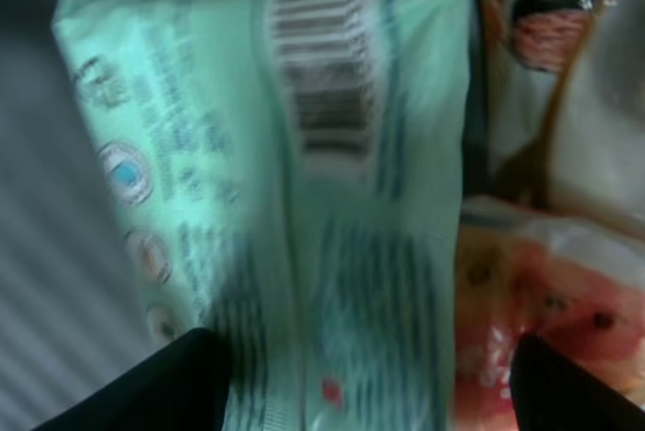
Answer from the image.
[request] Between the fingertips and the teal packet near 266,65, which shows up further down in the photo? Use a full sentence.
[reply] In the photo, the fingertips appear further down.
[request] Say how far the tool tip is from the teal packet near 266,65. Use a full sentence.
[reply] The teal packet near 266,65 sits 62 millimetres from the gripper's fingertips.
